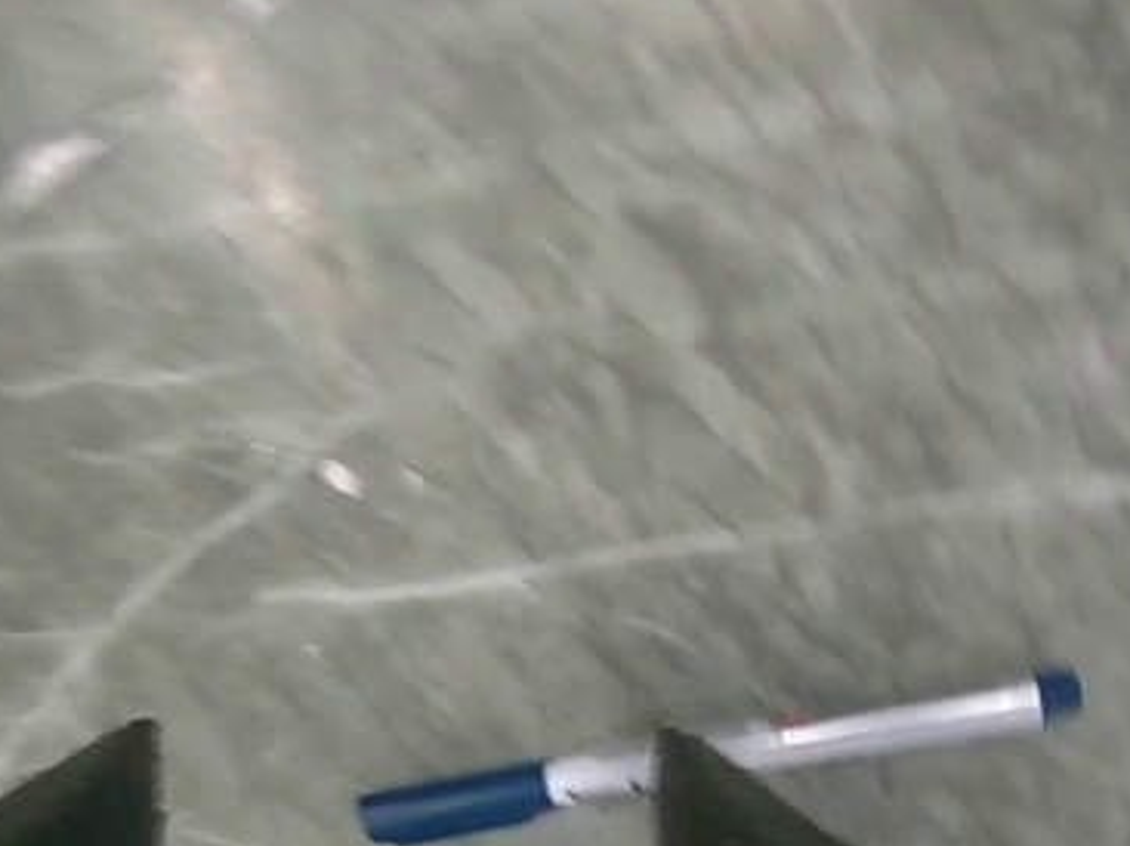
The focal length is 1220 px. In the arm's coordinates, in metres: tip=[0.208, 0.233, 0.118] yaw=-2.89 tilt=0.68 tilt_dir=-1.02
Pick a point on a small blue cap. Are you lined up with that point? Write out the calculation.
Small blue cap: at (1057, 683)
Spot straight below the gripper: (543, 578)
Gap right in the image ≈ 0.098 m
Gap up in the image ≈ -0.016 m
Image right, in the arm's axes = (cos(yaw), sin(yaw)) = (cos(-2.89), sin(-2.89)) = (-0.969, -0.249)
Image up, in the arm's axes = (-sin(yaw), cos(yaw)) = (0.249, -0.969)
Move = gap right × image right + gap up × image up = 0.098 × (-0.969, -0.249) + (-0.016) × (0.249, -0.969) = (-0.099, -0.009) m
Goal = tip + move = (0.208, 0.233) + (-0.099, -0.009) = (0.109, 0.224) m
Distance to move = √((-0.099)² + (-0.009)²) = 0.099 m
Lined up (within 0.02 m)? 0.099 ≥ 0.02, so no
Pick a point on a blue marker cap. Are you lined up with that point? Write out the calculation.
Blue marker cap: at (507, 795)
Spot straight below the gripper: (543, 578)
Gap right in the image ≈ -0.005 m
Gap up in the image ≈ -0.045 m
Image right, in the arm's axes = (cos(yaw), sin(yaw)) = (cos(-2.89), sin(-2.89)) = (-0.969, -0.249)
Image up, in the arm's axes = (-sin(yaw), cos(yaw)) = (0.249, -0.969)
Move = gap right × image right + gap up × image up = -0.005 × (-0.969, -0.249) + (-0.045) × (0.249, -0.969) = (-0.006, 0.045) m
Goal = tip + move = (0.208, 0.233) + (-0.006, 0.045) = (0.202, 0.278) m
Distance to move = √((-0.006)² + 0.045²) = 0.045 m
Lined up (within 0.02 m)? 0.045 ≥ 0.02, so no
